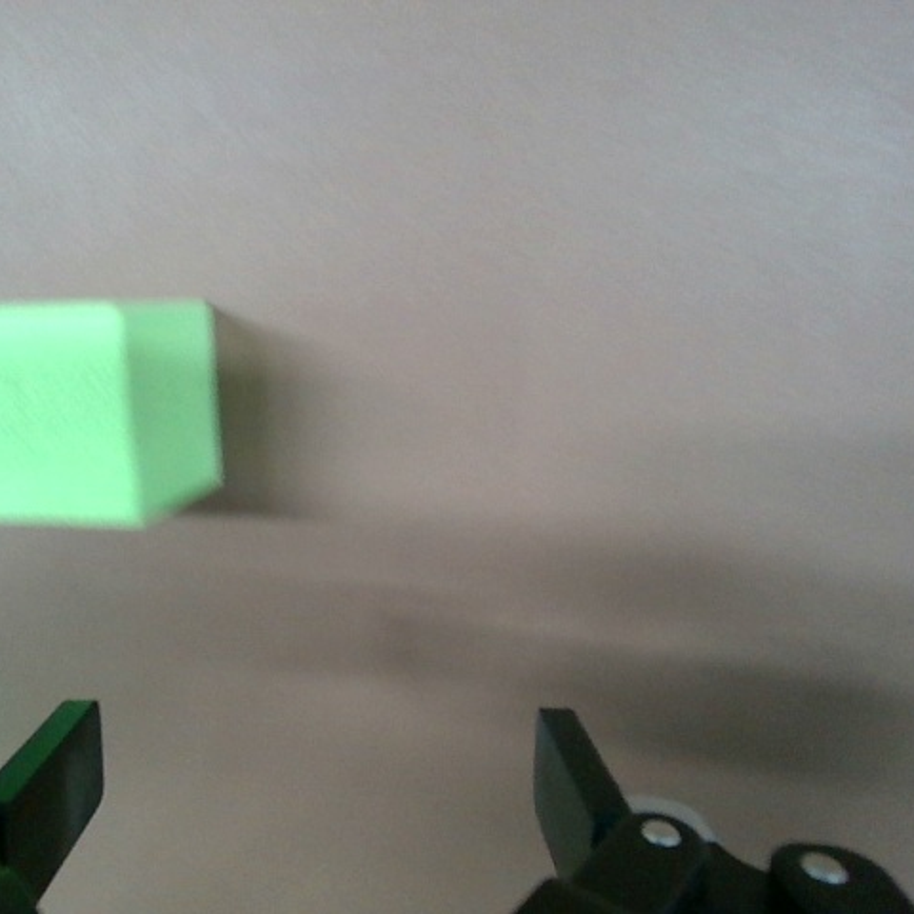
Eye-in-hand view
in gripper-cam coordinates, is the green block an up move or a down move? up
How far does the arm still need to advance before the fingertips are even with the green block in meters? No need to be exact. 0.04 m
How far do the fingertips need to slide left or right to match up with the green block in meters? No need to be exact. 0.07 m left
